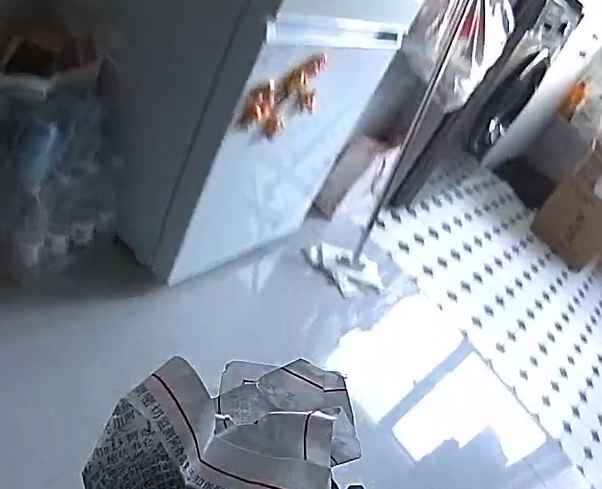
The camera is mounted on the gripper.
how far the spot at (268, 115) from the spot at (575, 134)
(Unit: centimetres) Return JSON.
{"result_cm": 207.1}
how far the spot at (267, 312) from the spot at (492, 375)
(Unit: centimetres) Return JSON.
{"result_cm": 63.9}
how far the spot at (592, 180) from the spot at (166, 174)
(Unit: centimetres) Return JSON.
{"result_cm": 180.7}
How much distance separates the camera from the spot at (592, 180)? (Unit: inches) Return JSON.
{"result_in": 82.3}
